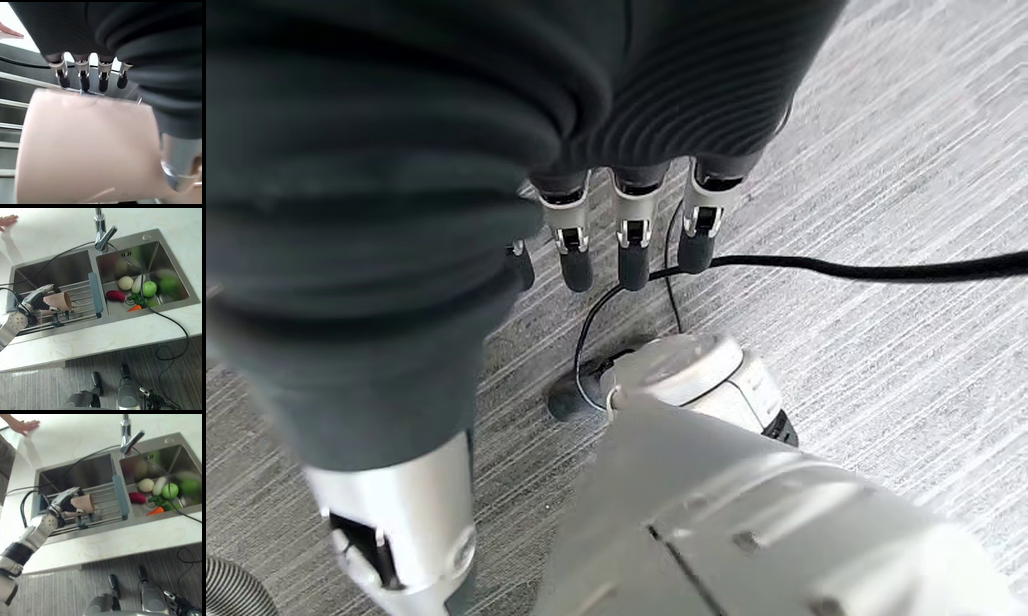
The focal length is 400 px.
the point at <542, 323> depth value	596 mm
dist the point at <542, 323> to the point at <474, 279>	535 mm
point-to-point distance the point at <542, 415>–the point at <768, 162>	486 mm
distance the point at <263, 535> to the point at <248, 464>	116 mm
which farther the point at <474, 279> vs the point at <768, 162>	the point at <768, 162>
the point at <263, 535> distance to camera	636 mm
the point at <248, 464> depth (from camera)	627 mm
